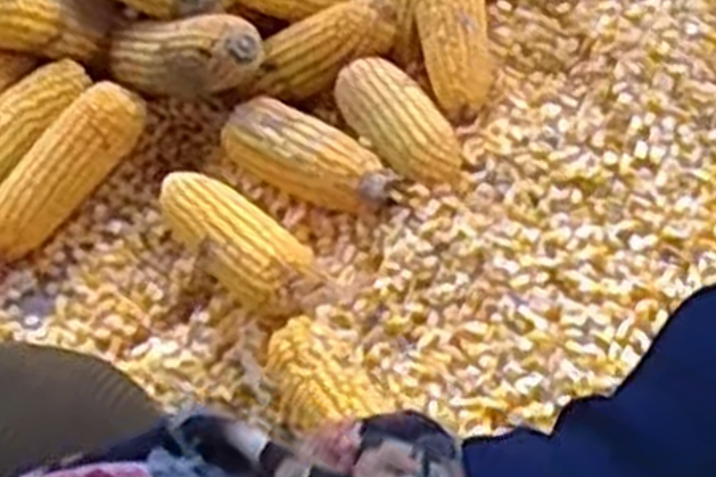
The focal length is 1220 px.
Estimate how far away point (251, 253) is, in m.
0.819
